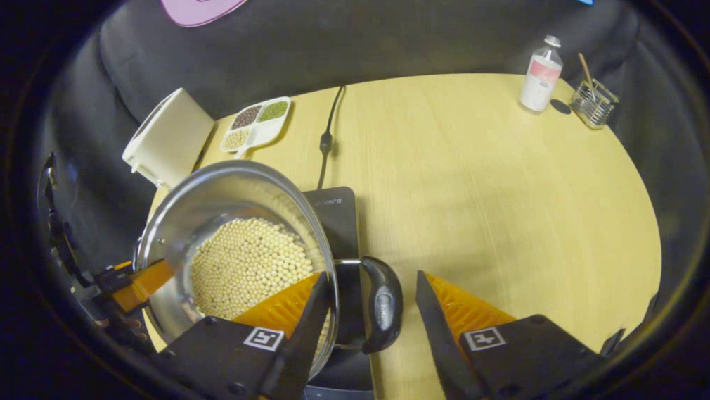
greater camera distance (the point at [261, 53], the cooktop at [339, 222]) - the point at [261, 53]
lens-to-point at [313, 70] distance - 39.4 cm
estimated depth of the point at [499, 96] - 34.7 cm
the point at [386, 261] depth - 25.6 cm
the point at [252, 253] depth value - 21.8 cm
